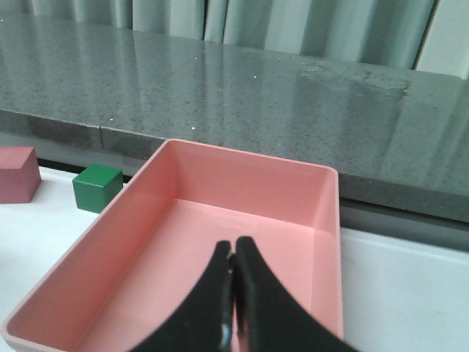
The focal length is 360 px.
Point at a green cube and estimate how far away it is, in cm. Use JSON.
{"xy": [100, 182], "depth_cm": 49.8}
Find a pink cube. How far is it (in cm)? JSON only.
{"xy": [20, 177], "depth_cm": 50.1}
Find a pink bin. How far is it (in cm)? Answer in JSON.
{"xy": [198, 194], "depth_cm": 54.2}
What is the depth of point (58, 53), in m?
0.830
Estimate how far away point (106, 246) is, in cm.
37.3
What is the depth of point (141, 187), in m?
0.432
